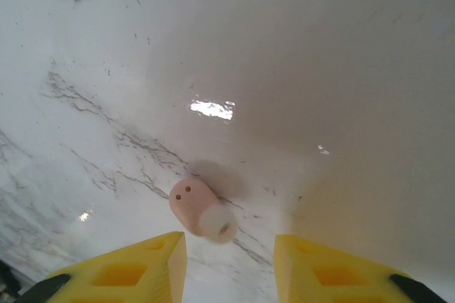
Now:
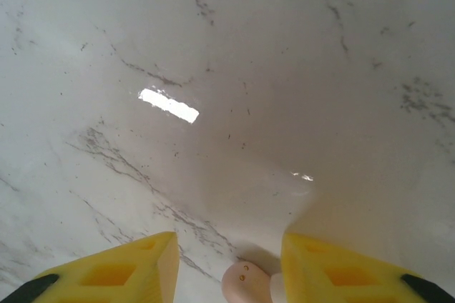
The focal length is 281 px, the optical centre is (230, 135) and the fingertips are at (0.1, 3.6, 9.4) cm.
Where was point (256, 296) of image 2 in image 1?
[197, 207]
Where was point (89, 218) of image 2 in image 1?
[80, 167]
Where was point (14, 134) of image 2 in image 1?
[11, 100]
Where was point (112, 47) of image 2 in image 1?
out of view
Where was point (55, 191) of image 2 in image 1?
[52, 148]
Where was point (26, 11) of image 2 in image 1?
out of view
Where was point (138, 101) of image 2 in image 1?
[66, 28]
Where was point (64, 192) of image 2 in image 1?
[57, 147]
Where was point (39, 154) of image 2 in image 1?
[30, 113]
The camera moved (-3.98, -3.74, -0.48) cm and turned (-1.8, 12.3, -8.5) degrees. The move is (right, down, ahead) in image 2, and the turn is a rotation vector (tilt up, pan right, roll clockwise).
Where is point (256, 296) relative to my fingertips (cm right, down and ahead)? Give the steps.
Same point in image 1: (197, 207)
Lens distortion: small
Corrected for the turn = (197, 207) rotated by (1.8, -12.3, 8.5) degrees = (124, 191)
Disparity in x = 124 − 256 = -132 px
Pixels from centre = 124 − 230 = -106 px
Depth = (focal length × move right − pixels from centre × move ahead) / disparity = (281 × (-3.98) − (-106) × (-0.48)) / (-132) = (-1118.38 − 50.88) / (-132) = -1169.26 / (-132) = 8.9 cm
Right of the camera = (x − centre x) × depth / focal length = (256 − 230) × 8.9 / 281 = 0.8 cm
Down from the camera = (y − centre y) × depth / focal length = (296 − 135) × 8.9 / 281 = 5.1 cm
From the fingertips = (right, down, depth) − fingertips = (0.8, 5.1, 8.9) − (0.1, 3.6, 9.4) = (0.7, 1.5, -0.5) cm
Is that point where the fingertips would close? maybe
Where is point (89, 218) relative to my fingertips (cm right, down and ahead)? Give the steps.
Same point in image 1: (80, 167)
Lens distortion: small
Corrected for the turn = (80, 167) rotated by (1.8, -12.3, 8.5) degrees = (-12, 131)
Disparity in x = -12 − 89 = -101 px
Pixels from centre = -12 − 230 = -242 px
Depth = (focal length × move right − pixels from centre × move ahead) / disparity = (281 × (-3.98) − (-242) × (-0.48)) / (-101) = (-1118.38 − 116.16) / (-101) = -1234.54 / (-101) = 12.2 cm
Right of the camera = (x − centre x) × depth / focal length = (89 − 230) × 12.2 / 281 = -6.1 cm
Down from the camera = (y − centre y) × depth / focal length = (218 − 135) × 12.2 / 281 = 3.6 cm
From the fingertips = (right, down, depth) − fingertips = (-6.1, 3.6, 12.2) − (0.1, 3.6, 9.4) = (-6.2, 0.0, 2.8) cm
Is that point where the fingertips would close? no
